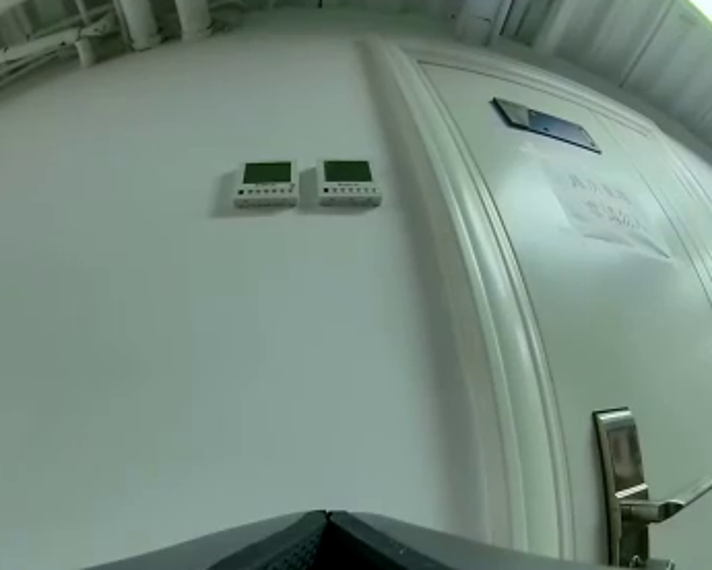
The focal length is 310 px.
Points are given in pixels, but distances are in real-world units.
Operator: Measure the point at x=593, y=374 to the point at x=477, y=195, straight line.
Robot: around 0.309 meters
Operator: Distance of the point at x=403, y=213 from the lens?
Robot: around 0.442 meters
Operator: Are the camera and the point at x=244, y=238 more than 0.19 meters apart?
Robot: yes
Operator: From where this photo was taken, how far away is the point at x=593, y=374?
Robot: around 0.353 meters
